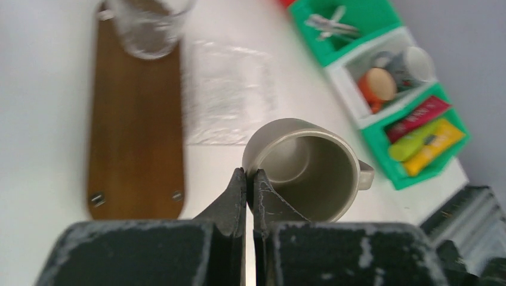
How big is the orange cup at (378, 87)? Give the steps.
True size ≈ 6.1 cm
Edges: (368, 70), (386, 101)
Apparent size = √((386 - 368)² + (101 - 70)²) = 36 px
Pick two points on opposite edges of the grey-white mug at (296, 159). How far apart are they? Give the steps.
True size ≈ 7.0 cm
Edges: (255, 132), (354, 198)
Apparent size = √((354 - 255)² + (198 - 132)²) = 119 px
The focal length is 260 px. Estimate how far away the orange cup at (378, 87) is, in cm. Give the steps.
Depth = focal length · true size / apparent size = 260 · 6.1 / 36 = 44.1 cm
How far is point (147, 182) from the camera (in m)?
0.278
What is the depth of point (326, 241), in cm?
3.3
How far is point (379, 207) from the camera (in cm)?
44.0
